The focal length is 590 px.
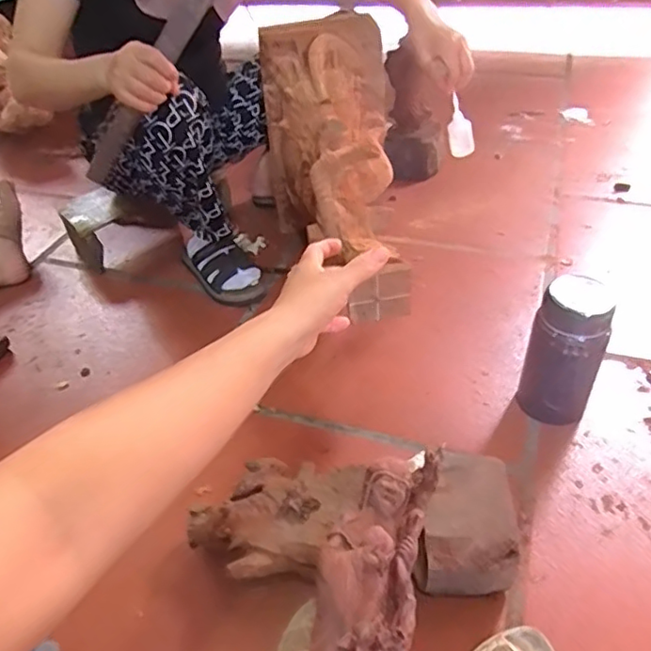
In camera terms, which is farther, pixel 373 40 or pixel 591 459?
pixel 373 40

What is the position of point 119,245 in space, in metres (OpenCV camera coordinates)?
(-0.455, -0.178, 1.308)

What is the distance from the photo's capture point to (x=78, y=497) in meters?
0.295

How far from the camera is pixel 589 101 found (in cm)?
164.7

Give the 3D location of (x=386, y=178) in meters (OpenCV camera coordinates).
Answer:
(0.108, -0.262, 1.051)

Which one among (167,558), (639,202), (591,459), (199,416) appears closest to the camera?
(199,416)

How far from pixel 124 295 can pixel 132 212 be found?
211mm

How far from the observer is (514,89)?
67.16 inches

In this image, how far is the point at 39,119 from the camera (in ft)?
5.132

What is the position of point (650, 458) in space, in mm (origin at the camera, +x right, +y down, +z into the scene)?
(447, 183, 813)

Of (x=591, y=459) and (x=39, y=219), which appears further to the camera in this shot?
(x=39, y=219)

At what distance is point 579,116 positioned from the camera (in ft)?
5.191

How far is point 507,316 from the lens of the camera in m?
1.054

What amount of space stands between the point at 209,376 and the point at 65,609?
154mm

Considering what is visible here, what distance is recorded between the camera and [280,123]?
1051 mm

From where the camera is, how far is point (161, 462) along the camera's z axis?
13.20 inches

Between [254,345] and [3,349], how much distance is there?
81.2 centimetres

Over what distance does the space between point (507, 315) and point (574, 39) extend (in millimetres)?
1350

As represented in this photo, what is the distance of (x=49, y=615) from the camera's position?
0.907 ft

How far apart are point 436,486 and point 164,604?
1.154ft

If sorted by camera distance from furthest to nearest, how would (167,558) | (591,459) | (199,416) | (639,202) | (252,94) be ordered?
(639,202) → (252,94) → (591,459) → (167,558) → (199,416)

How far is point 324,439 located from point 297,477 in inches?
6.08

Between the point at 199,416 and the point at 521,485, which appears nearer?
the point at 199,416
